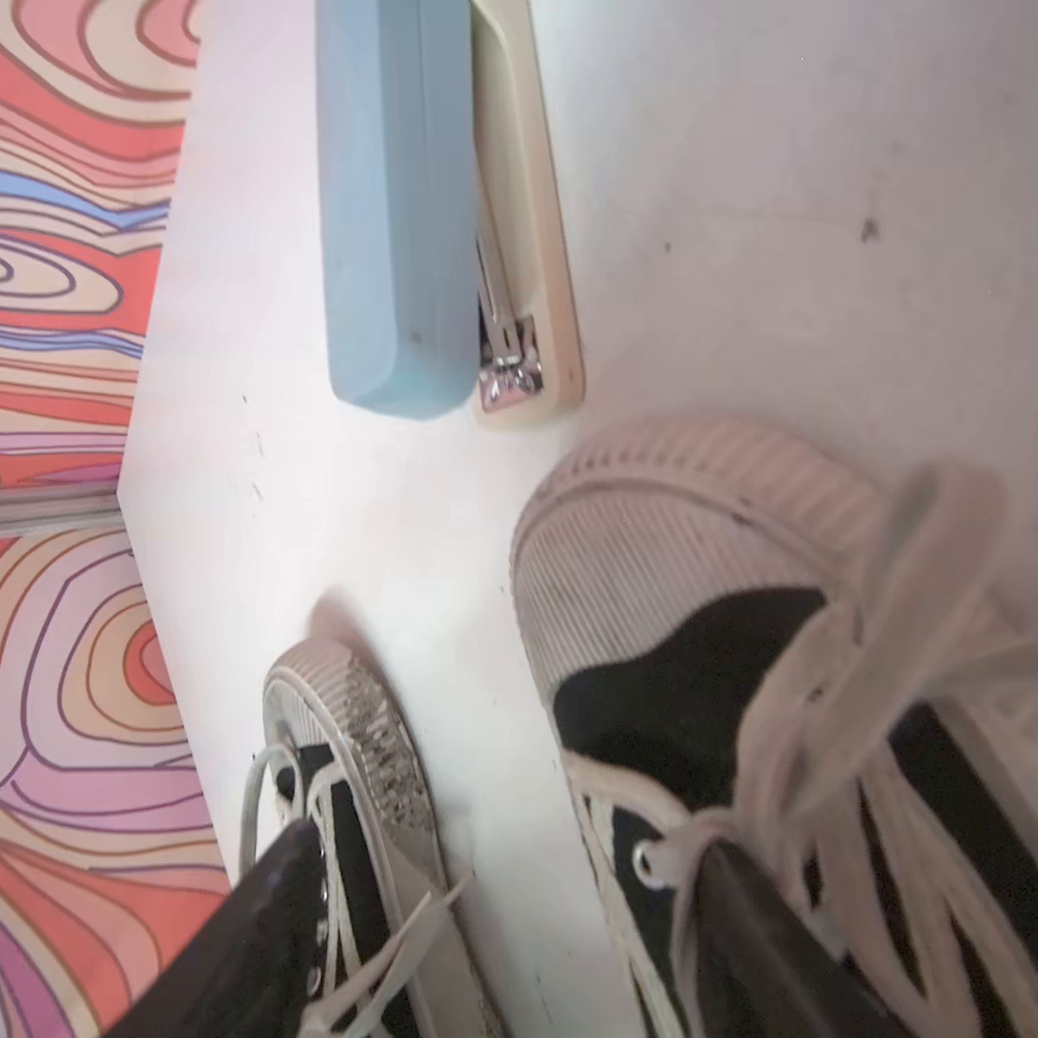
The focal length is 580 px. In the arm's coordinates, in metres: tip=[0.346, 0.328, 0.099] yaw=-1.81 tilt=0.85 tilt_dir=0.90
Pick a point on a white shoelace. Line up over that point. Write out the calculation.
White shoelace: pixel (374, 982)
Where the gripper would land: (744, 691)
Gap right in the image ≈ -0.111 m
Gap up in the image ≈ -0.128 m
Image right, in the arm's axes = (cos(yaw), sin(yaw)) = (cos(-1.81), sin(-1.81)) = (-0.237, -0.972)
Image up, in the arm's axes = (-sin(yaw), cos(yaw)) = (0.972, -0.237)
Move = gap right × image right + gap up × image up = -0.111 × (-0.237, -0.972) + (-0.128) × (0.972, -0.237) = (-0.098, 0.138) m
New position = tip + move = (0.346, 0.328) + (-0.098, 0.138) = (0.248, 0.466) m
Distance to move = √((-0.098)² + 0.138²) = 0.169 m
Lined up before moving (within 0.02 m)? 0.169 ≥ 0.02, so no
